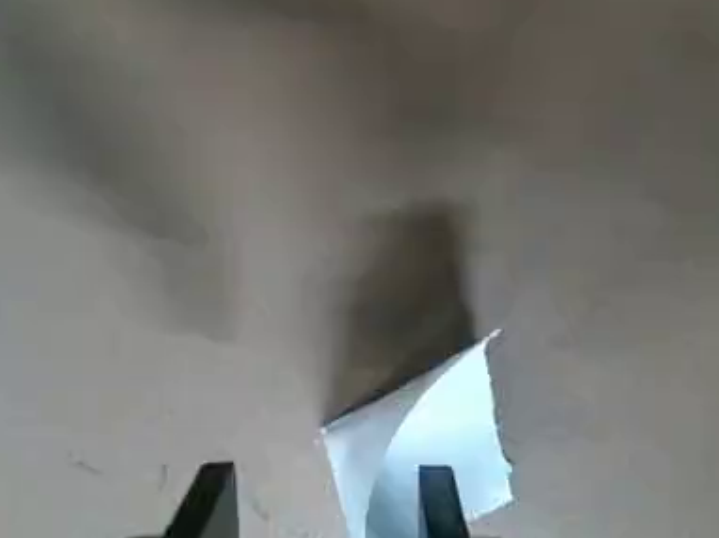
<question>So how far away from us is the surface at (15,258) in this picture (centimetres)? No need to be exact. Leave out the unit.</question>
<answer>17</answer>
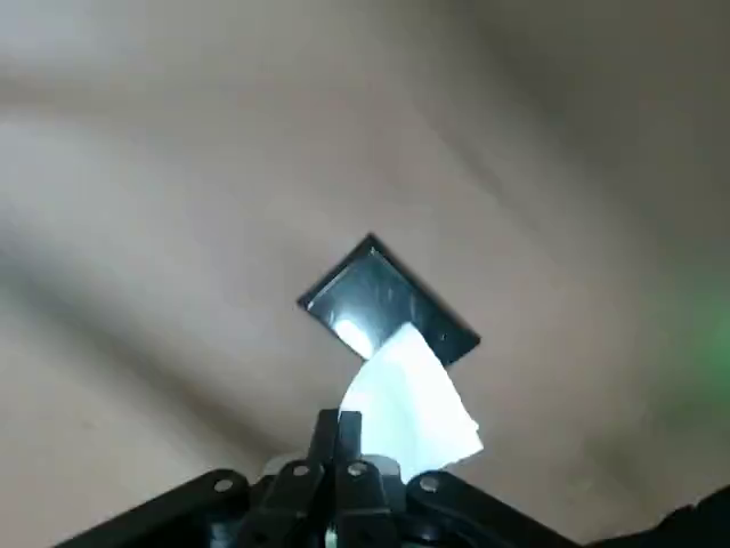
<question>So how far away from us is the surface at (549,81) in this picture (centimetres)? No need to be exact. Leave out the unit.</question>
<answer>45</answer>
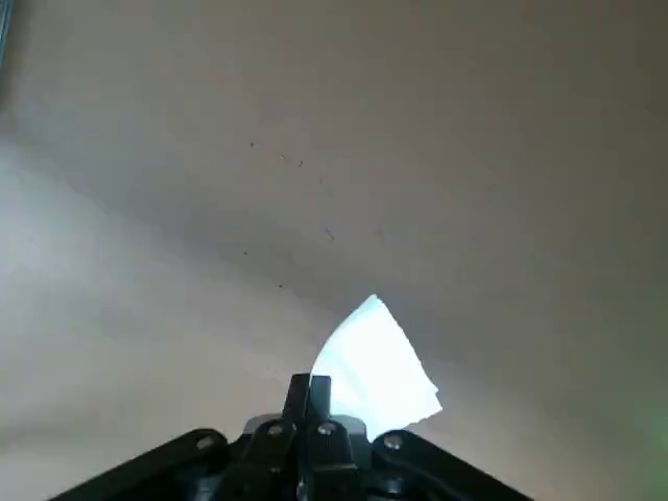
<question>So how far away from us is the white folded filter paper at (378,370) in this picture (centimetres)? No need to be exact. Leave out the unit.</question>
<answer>18</answer>
